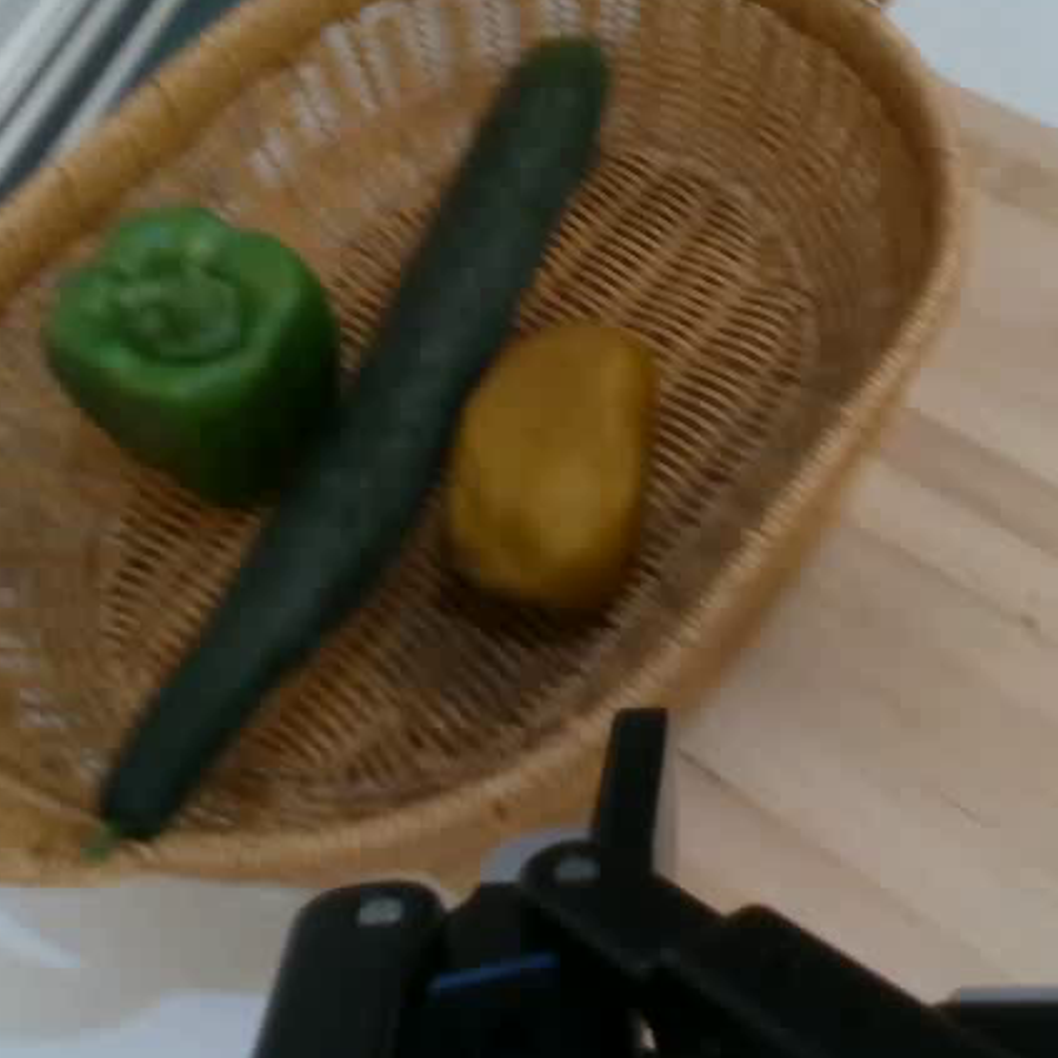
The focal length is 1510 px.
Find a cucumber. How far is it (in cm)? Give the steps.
Position in the image: (386, 438)
Opposite edges: (329, 422), (439, 486)
Size in pixels = √((439 - 329)² + (486 - 422)²) = 127 px
True size ≈ 3.5 cm
Depth = focal length × true size / size in pixels = 1510 × 3.5 / 127 = 41.6 cm
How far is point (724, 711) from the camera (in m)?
0.443
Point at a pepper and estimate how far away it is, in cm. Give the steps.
Position in the image: (191, 343)
Opposite edges: (125, 446), (270, 236)
Size in pixels = √((270 - 125)² + (446 - 236)²) = 255 px
True size ≈ 7.4 cm
Depth = focal length × true size / size in pixels = 1510 × 7.4 / 255 = 43.8 cm
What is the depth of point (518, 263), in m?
0.482
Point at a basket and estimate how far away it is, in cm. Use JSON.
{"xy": [894, 363], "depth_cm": 40.7}
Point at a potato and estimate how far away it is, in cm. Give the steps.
Position in the image: (551, 468)
Opposite edges: (528, 603), (571, 321)
Size in pixels = √((571 - 528)² + (603 - 321)²) = 285 px
True size ≈ 8.6 cm
Depth = focal length × true size / size in pixels = 1510 × 8.6 / 285 = 45.6 cm
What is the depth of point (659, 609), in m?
0.449
